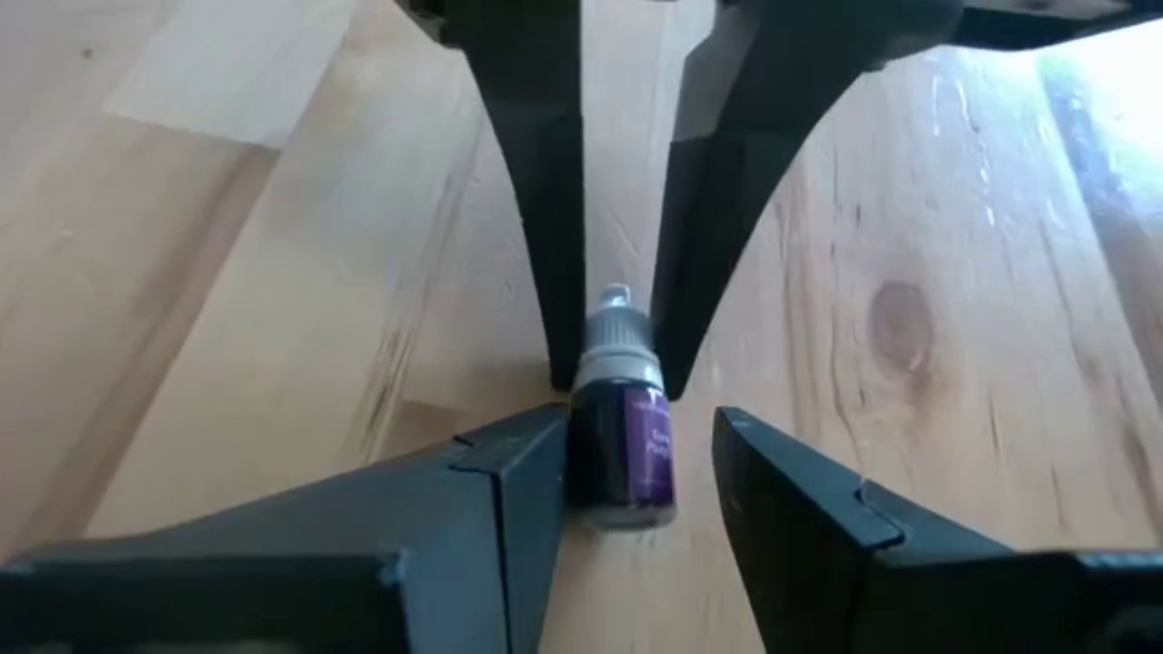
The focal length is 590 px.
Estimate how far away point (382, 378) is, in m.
0.119
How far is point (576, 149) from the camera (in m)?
0.099
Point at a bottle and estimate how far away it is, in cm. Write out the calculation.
Pixel: (620, 465)
Opposite edges: (571, 410), (667, 405)
Size in the image = √((667 − 571)² + (410 − 405)²) = 96 px
True size ≈ 1.7 cm
Depth = focal length × true size / size in the image = 590 × 1.7 / 96 = 10.4 cm
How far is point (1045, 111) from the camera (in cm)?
19.3
